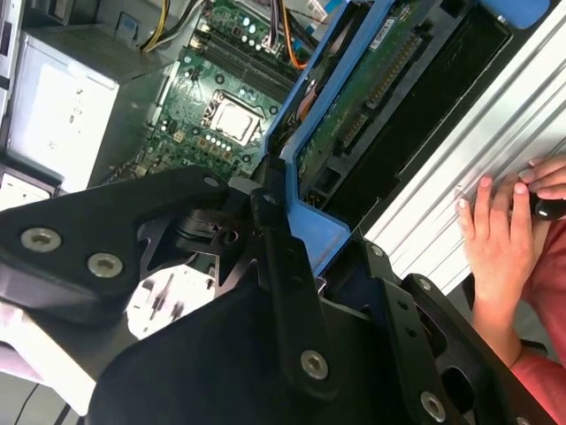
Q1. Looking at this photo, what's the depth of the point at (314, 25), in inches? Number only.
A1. 14.0

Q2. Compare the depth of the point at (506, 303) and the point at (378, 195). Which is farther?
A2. point at (506, 303)

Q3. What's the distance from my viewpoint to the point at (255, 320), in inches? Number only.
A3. 3.1

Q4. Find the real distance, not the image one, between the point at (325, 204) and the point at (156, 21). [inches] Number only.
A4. 15.2

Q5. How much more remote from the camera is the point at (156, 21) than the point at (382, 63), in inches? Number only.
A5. 11.5

